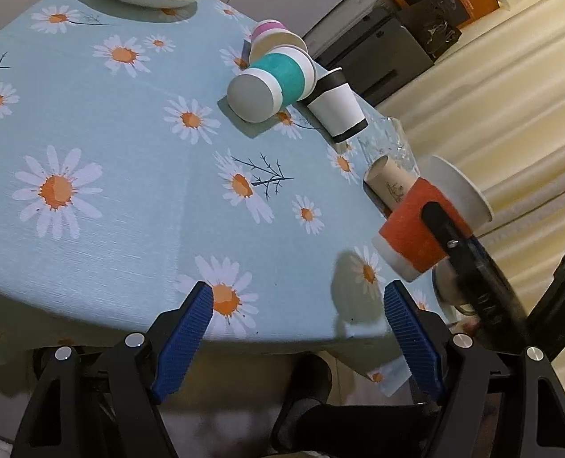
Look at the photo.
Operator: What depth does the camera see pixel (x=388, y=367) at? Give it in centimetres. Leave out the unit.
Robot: 50.4
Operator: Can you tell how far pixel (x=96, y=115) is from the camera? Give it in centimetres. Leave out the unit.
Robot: 16.0
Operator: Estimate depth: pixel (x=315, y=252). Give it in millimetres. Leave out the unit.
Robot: 258
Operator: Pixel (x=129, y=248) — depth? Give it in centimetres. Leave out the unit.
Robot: 15.2
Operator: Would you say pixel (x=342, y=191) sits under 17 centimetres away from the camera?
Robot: No.
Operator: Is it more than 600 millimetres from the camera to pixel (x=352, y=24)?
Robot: Yes.
